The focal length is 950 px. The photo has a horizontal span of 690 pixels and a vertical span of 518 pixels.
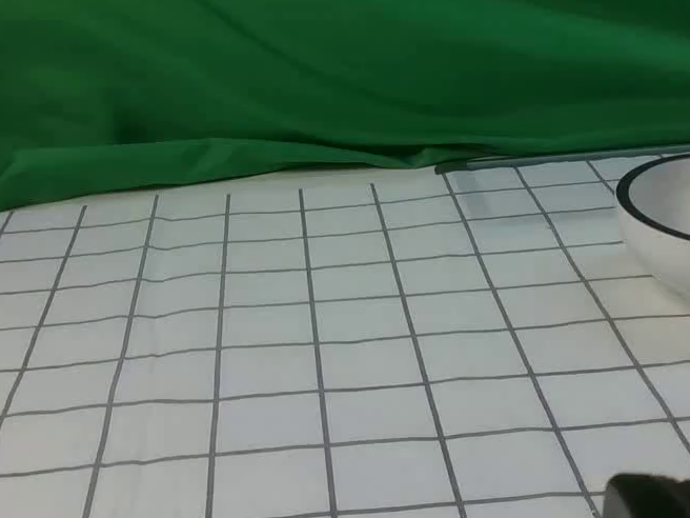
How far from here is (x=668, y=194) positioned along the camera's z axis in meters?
0.52

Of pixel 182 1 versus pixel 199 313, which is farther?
pixel 182 1

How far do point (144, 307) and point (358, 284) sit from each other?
0.12 m

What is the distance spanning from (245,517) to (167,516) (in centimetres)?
3.1

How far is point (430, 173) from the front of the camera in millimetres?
654

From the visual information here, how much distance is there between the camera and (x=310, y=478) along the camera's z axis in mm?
378

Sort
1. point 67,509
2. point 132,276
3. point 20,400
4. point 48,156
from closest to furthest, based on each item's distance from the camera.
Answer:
point 67,509, point 20,400, point 132,276, point 48,156

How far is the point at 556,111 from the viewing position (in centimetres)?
65.2

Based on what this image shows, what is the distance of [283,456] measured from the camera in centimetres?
39.2

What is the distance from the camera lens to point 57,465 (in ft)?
1.30

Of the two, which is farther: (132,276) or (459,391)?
(132,276)

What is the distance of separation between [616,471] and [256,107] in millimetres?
379

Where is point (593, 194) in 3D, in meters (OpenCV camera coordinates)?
(0.157, -0.041, 0.608)

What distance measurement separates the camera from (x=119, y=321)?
502 millimetres

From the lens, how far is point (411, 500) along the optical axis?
36.3 cm

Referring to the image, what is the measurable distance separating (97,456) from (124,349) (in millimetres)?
85

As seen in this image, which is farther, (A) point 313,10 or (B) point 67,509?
(A) point 313,10

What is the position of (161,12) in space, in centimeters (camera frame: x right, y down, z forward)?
(-12.1, -16.2, 62.9)

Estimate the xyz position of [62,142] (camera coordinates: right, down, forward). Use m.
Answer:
(-0.198, -0.082, 0.666)

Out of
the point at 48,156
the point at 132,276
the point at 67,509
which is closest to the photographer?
the point at 67,509

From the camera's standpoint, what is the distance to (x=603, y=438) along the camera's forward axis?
392 mm

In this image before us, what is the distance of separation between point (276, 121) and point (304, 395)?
28.1cm

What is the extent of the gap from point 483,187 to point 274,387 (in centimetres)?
25.0
